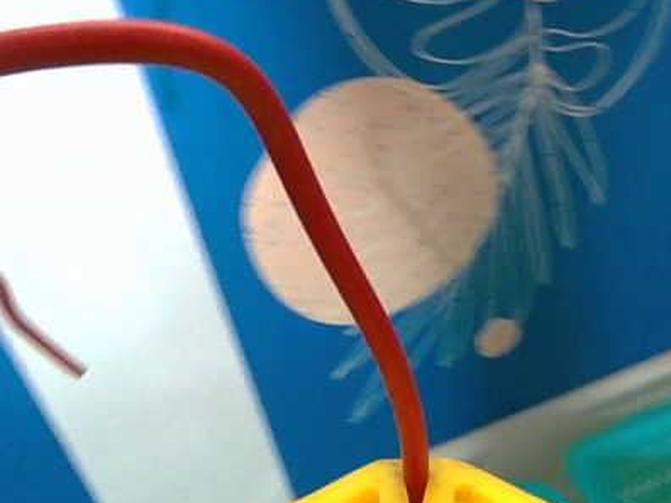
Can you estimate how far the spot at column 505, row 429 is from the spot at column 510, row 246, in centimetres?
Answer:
17.8 cm.
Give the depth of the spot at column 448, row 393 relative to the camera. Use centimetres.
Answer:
52.5 cm.
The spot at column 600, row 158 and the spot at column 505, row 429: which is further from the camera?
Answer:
The spot at column 505, row 429.
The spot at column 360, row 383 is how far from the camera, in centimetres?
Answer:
49.7 cm.
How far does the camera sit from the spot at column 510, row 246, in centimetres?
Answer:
48.0 cm.
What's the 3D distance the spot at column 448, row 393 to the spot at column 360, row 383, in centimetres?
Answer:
7.8 cm.
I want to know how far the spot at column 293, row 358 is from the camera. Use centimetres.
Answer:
47.2 cm.
